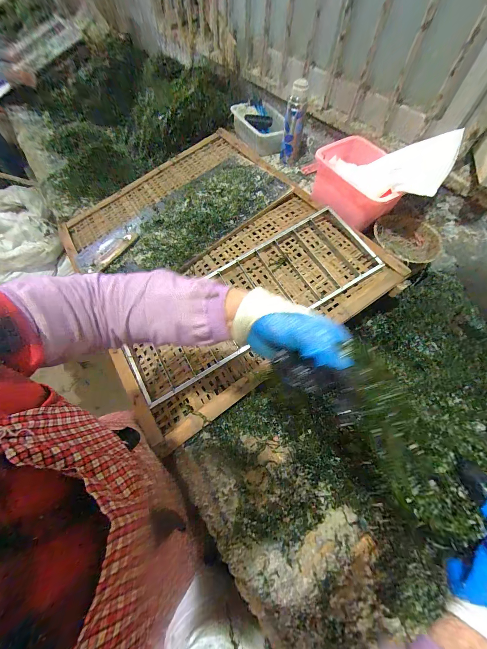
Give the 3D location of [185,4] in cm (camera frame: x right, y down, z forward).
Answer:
(-31.8, -176.1, 138.1)

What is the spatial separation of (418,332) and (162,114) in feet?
4.563

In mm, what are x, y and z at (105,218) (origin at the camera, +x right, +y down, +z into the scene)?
(-530, -407, 967)

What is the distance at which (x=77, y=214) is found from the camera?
1080mm

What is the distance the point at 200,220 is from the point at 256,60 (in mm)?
817

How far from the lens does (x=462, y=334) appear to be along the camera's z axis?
736 millimetres

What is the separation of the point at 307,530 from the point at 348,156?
1048mm

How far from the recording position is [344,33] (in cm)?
75.1

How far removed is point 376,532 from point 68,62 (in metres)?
2.893

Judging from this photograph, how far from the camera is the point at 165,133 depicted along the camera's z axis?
4.082ft

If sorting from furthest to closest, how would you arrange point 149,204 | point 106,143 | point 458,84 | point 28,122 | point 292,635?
point 28,122, point 106,143, point 149,204, point 458,84, point 292,635

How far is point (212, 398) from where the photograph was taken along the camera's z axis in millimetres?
623

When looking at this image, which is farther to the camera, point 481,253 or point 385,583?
point 481,253

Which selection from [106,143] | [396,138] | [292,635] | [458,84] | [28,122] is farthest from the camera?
[28,122]

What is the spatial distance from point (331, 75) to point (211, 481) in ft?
4.202

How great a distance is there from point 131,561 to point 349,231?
0.830m

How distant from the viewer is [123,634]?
19.4 centimetres

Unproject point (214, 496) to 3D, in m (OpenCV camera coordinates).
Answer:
(-0.064, 0.375, 0.546)

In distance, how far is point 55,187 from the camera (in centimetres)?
118.3

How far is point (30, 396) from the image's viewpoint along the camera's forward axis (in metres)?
0.238

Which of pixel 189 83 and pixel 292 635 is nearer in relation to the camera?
pixel 292 635

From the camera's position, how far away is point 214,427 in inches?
24.27

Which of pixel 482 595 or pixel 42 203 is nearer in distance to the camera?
pixel 482 595
